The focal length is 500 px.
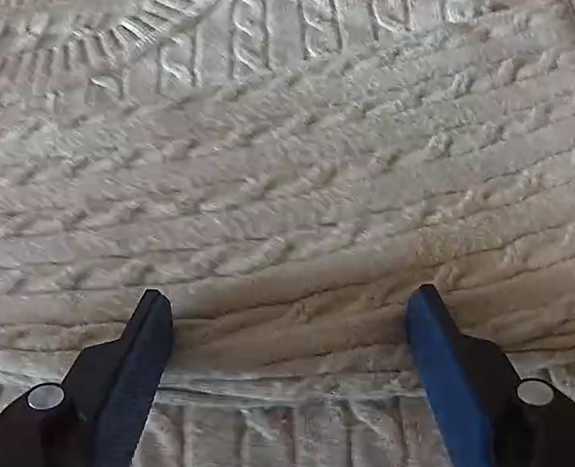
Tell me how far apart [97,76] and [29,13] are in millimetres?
77

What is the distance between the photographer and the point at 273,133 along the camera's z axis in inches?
6.37

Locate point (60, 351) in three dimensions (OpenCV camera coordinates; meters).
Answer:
(-0.061, 0.034, 0.123)

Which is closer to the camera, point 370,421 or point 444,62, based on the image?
point 370,421

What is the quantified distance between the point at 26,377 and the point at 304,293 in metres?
0.082

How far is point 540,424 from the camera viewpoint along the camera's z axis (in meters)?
0.068

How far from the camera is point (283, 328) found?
0.125 metres

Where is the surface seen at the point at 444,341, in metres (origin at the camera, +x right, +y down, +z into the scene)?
(0.031, 0.022, 0.094)

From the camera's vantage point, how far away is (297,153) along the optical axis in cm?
15.7

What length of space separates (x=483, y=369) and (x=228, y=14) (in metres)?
0.171

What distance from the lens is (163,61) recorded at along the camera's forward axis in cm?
18.4

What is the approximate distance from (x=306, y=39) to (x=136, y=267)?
11.0cm

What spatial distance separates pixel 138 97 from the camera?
176mm

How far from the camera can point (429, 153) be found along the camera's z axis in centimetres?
14.7

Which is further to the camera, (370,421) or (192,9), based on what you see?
(192,9)

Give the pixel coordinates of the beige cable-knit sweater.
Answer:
(208, 149)

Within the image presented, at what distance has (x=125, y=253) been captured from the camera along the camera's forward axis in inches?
5.64

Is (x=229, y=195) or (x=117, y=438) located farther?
(x=229, y=195)
